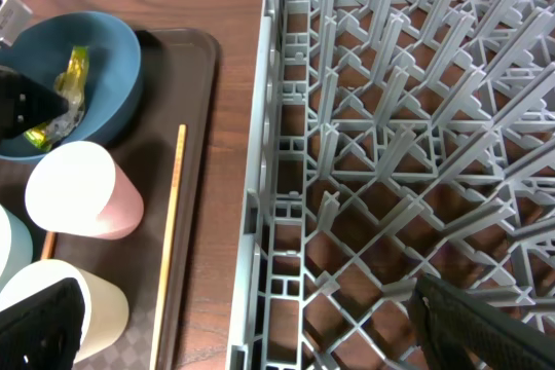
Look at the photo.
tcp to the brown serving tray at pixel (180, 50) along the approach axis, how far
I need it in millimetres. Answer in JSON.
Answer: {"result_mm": 370}
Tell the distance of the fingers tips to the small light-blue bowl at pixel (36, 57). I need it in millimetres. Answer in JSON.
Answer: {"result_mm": 444}
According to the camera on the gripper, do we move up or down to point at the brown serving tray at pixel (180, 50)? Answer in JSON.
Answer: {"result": "up"}
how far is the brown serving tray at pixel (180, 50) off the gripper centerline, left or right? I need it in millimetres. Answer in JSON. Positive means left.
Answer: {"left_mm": 77}
